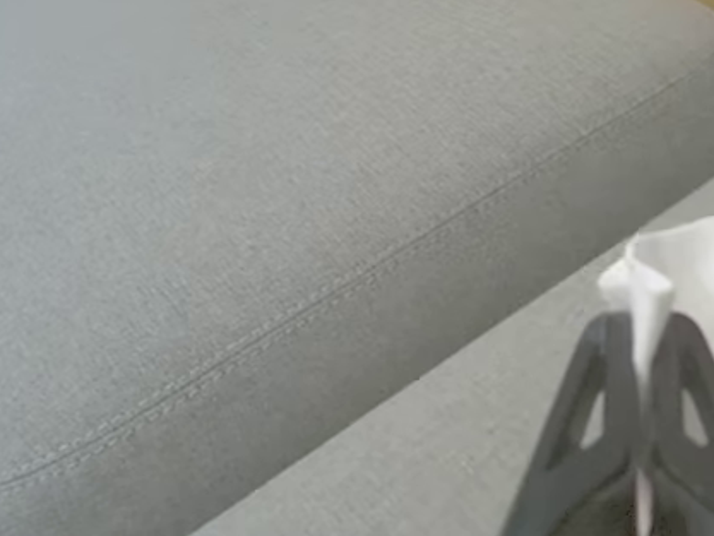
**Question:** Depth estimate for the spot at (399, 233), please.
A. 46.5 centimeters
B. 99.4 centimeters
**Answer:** A

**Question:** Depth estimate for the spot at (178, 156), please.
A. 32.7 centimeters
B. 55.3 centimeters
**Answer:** B

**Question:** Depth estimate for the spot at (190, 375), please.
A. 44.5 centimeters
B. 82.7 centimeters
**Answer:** A

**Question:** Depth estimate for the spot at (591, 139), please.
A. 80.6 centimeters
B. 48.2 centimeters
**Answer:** B

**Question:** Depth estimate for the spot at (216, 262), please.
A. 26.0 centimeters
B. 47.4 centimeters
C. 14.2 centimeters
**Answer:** B

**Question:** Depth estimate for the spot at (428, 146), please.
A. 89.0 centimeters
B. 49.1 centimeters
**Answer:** B

